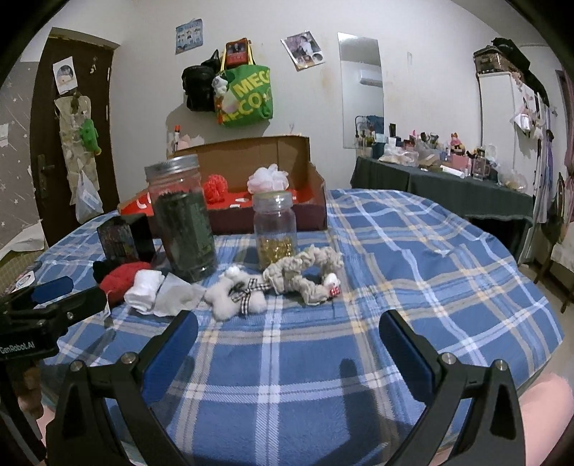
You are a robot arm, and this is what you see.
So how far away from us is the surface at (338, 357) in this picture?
5.2 in.

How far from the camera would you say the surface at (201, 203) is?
7.9 in.

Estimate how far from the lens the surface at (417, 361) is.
2.6 in.

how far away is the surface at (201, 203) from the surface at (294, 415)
7.7 in.

